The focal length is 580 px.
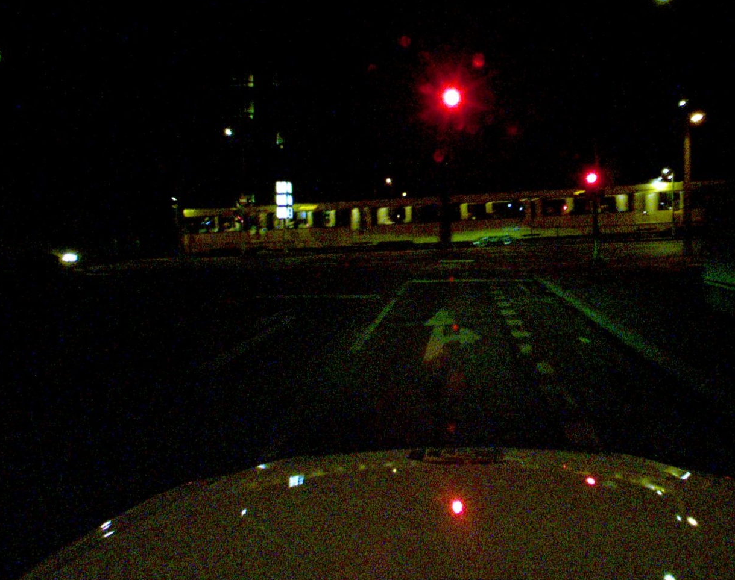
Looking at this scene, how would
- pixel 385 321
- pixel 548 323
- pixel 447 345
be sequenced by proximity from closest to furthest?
1. pixel 447 345
2. pixel 548 323
3. pixel 385 321

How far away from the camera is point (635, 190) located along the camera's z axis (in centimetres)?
3455

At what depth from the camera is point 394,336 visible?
26.1ft

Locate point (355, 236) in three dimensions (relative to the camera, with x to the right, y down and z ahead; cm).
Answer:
(-76, -351, 3937)

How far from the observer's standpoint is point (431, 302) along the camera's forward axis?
1143 cm

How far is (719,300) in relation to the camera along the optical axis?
8.08 meters

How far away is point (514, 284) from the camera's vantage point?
1396 centimetres

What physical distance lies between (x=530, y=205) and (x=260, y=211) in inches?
718

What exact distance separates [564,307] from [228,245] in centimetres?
3445

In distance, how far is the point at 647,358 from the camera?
615 cm

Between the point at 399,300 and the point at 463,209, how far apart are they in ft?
87.2

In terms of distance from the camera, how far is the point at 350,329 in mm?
8746

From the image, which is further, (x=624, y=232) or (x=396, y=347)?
(x=624, y=232)

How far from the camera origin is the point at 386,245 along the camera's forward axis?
40321 mm

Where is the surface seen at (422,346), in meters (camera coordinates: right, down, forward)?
(0.68, 0.68, 7.24)

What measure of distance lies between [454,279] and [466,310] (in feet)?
20.0

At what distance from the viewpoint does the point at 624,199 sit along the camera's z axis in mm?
34711

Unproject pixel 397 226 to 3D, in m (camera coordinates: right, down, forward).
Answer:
(1.97, -4.12, 38.54)

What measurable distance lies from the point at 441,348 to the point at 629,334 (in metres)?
2.36

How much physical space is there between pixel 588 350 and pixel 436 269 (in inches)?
527

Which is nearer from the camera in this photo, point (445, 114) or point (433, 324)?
point (433, 324)

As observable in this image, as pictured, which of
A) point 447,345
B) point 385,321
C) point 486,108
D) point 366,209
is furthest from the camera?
point 366,209

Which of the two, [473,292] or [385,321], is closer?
[385,321]
